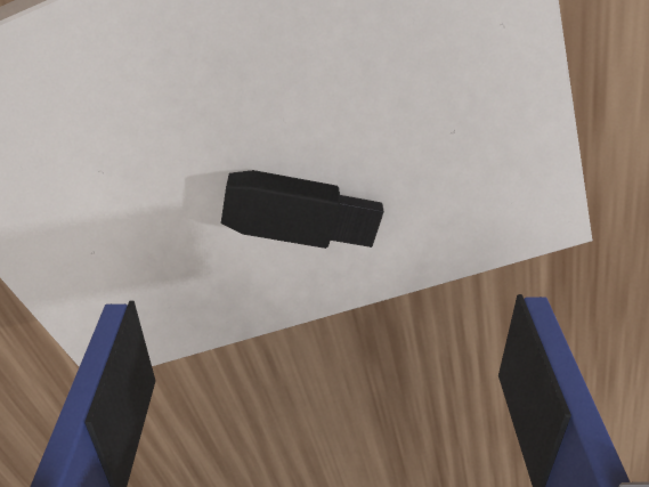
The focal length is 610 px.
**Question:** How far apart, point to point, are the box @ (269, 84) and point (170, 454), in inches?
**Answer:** It's about 8.4 in.

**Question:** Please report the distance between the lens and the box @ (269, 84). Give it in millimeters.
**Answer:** The depth is 144 mm.

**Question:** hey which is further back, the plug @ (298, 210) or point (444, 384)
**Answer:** That would be point (444, 384).

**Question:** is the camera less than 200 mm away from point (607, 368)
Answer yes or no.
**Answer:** No

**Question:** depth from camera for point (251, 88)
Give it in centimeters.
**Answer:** Depth: 14.4 cm.

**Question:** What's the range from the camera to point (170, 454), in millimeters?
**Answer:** It's roughly 294 mm from the lens.

